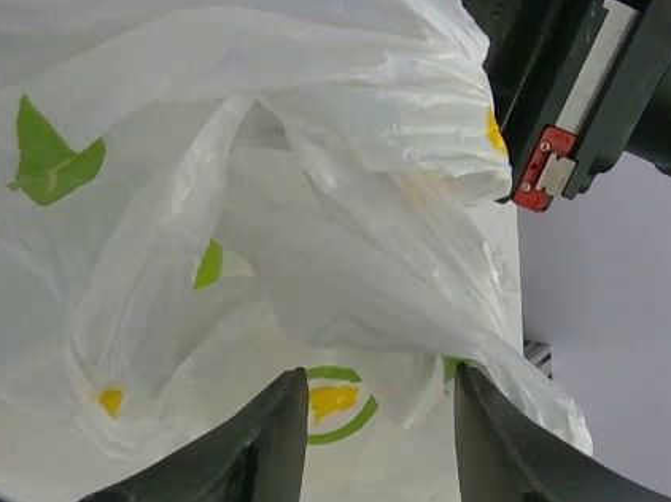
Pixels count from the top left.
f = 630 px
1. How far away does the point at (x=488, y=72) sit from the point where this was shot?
15.4 centimeters
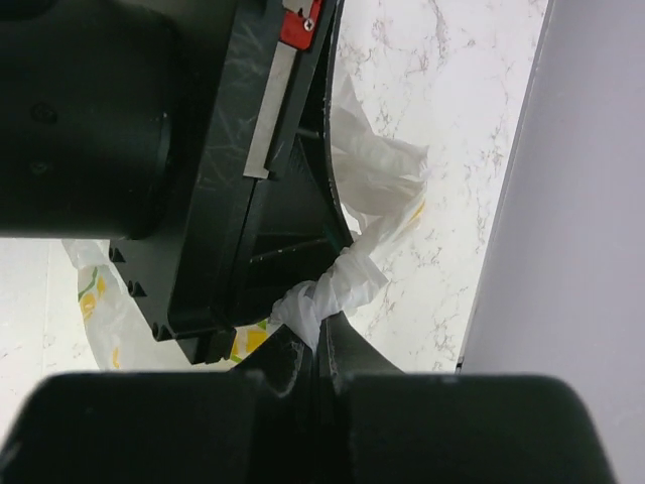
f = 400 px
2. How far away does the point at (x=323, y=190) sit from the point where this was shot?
13.8 centimeters
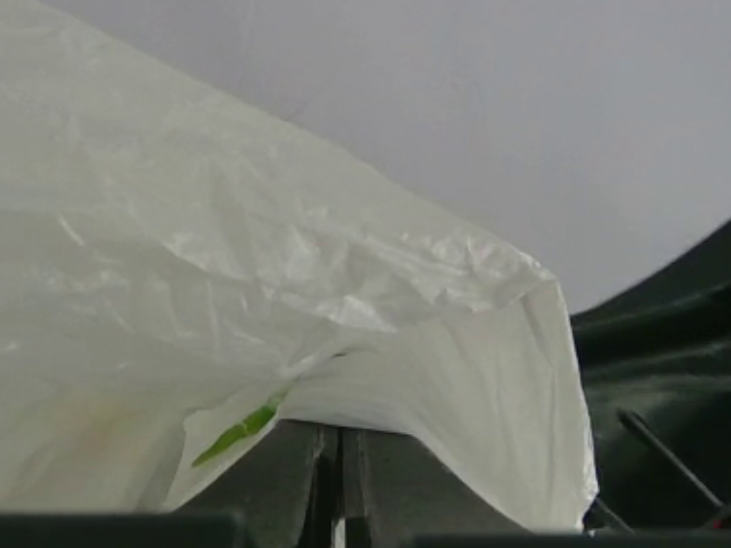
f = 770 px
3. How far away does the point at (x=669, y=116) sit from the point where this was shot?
72.1 centimeters
